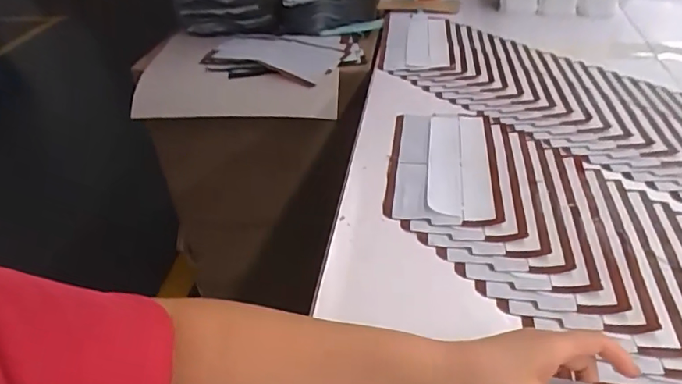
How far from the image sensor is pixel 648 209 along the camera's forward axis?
554 millimetres

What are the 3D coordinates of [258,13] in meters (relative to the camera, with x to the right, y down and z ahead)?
(-0.174, -0.376, 1.113)

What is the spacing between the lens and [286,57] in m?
1.01

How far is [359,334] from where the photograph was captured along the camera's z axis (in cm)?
37.1

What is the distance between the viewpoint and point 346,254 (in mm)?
551

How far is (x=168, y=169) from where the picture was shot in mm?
1090

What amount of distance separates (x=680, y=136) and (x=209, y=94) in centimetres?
73.5

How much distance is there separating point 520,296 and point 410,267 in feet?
0.34

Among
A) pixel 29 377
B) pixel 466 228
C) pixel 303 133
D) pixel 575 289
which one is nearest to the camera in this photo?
pixel 29 377

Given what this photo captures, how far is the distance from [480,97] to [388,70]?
177 millimetres

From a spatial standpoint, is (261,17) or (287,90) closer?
(287,90)

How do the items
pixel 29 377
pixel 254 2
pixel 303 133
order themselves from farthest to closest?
pixel 254 2 > pixel 303 133 > pixel 29 377

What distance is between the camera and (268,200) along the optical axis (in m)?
1.05

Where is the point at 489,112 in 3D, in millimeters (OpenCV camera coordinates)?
(211, -113, 749)

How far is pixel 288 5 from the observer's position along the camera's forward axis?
42.48 inches

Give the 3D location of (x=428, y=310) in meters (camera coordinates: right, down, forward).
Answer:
(0.080, 0.109, 0.488)

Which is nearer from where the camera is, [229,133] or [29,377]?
[29,377]

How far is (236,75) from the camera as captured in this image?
0.97m

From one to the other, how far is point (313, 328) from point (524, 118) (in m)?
0.49

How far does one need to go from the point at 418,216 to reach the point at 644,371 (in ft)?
0.81

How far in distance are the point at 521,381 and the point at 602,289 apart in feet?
0.55

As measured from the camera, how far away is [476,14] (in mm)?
1092

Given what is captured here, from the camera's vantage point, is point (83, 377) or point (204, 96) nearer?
point (83, 377)
